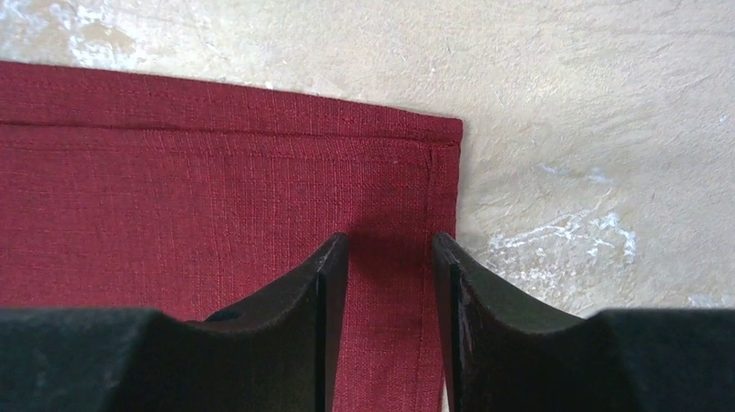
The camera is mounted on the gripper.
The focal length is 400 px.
[request] Tell me the sideways distance I'd have to cover to line up with the cloth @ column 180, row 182.
[reply] left: 8.5 cm
[request] Given the gripper's current pointing direction, how far ahead of the fingertips is the cloth?
[reply] 2.5 cm
